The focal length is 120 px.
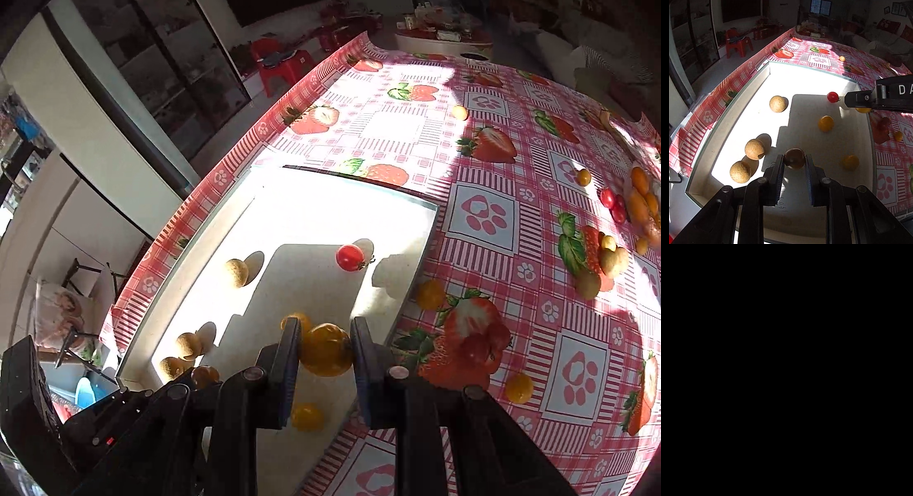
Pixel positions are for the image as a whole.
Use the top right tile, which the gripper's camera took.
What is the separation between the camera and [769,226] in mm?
90

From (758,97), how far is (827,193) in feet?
0.629

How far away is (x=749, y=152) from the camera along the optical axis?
12.3 centimetres

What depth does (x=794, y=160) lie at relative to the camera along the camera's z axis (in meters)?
0.108

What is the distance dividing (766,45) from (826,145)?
2.542 m

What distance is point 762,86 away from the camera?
0.233m

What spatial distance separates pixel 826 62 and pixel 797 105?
0.778 ft

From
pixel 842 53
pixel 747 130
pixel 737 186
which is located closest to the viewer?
pixel 737 186

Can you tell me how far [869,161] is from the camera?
0.121m

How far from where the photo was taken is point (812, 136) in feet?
0.540

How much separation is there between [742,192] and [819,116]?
0.513 ft

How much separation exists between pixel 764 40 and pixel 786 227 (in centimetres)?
310.7

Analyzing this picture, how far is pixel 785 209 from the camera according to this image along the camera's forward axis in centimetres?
10.4

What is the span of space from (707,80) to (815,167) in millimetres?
1699

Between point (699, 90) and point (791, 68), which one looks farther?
point (699, 90)

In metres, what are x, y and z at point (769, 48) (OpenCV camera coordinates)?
(-0.065, -0.218, 0.297)

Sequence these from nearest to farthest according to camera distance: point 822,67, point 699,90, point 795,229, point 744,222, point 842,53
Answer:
point 744,222, point 795,229, point 822,67, point 842,53, point 699,90

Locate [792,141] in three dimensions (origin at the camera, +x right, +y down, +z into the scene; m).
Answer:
(0.002, 0.027, 0.158)

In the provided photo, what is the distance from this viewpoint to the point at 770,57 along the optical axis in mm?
302

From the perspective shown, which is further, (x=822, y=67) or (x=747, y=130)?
(x=822, y=67)

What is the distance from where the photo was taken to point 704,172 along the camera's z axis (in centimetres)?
11.1

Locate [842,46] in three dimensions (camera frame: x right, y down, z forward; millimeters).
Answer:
(281, -429, 517)

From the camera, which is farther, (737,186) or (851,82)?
(851,82)
